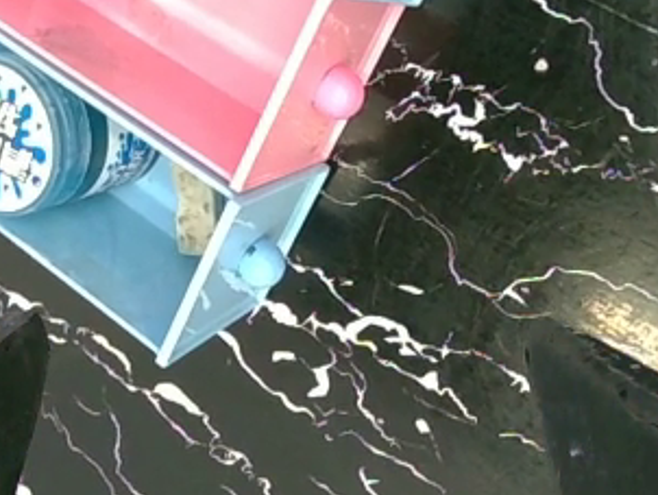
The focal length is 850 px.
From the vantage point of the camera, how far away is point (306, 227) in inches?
14.37

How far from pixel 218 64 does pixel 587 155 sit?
0.509 ft

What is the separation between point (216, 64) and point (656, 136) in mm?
178

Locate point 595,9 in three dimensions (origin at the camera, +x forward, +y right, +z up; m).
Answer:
(0.303, 0.095, 0.085)

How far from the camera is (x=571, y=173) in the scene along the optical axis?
31.8 centimetres

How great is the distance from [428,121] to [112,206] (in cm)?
15.1

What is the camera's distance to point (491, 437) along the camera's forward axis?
0.352 m

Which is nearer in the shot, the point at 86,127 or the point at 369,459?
the point at 86,127

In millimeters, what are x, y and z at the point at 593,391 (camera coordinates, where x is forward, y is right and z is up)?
(121, 37, -20)

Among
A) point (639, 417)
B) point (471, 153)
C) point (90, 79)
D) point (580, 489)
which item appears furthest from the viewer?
point (471, 153)

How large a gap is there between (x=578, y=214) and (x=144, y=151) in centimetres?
18.0

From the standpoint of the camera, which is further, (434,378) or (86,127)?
(434,378)

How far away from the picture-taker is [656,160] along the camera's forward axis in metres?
0.306

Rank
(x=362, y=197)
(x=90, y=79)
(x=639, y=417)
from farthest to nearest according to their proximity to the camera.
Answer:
(x=362, y=197)
(x=90, y=79)
(x=639, y=417)

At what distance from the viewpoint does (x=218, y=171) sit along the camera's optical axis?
11.56 inches

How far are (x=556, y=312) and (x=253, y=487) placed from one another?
0.550 feet

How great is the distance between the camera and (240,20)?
35.2cm

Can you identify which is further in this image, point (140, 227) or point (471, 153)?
point (140, 227)

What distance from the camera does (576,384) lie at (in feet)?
0.421

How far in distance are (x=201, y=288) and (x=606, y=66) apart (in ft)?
0.543

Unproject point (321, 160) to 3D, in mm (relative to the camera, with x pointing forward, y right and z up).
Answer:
(349, -3, 36)

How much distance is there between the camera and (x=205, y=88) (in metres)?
0.354

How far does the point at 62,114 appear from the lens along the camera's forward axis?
313 millimetres
